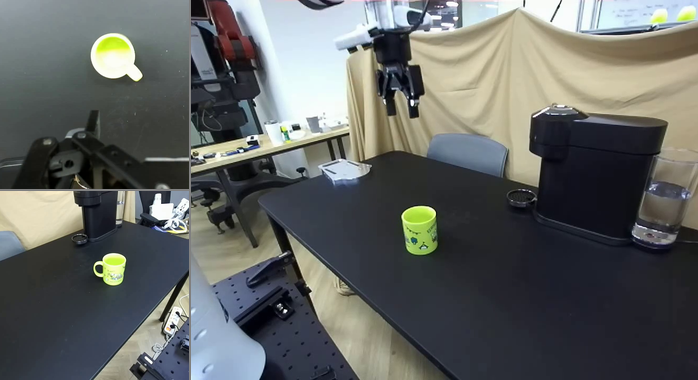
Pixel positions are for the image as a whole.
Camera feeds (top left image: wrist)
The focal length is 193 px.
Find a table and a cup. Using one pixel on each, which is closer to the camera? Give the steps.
Table: pixel (26, 105), depth ~ 52.2 cm
Cup: pixel (112, 55), depth ~ 46.4 cm
Depths: 46.4 < 52.2
Answer: cup
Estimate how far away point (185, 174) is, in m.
0.087
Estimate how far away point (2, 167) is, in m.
0.562
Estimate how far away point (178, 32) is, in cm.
44.7
